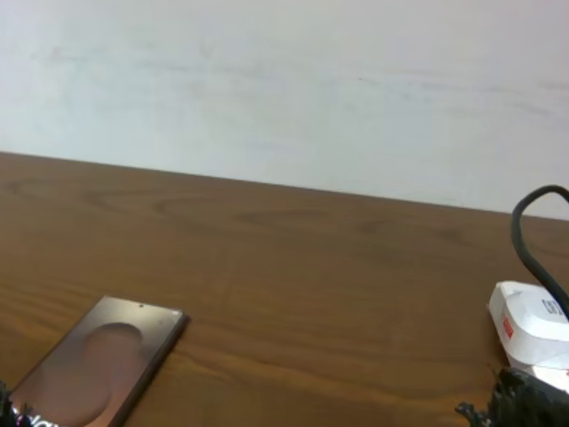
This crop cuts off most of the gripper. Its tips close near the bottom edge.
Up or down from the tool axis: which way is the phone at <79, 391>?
Down.
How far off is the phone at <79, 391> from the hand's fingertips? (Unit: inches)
~9.7 inches.
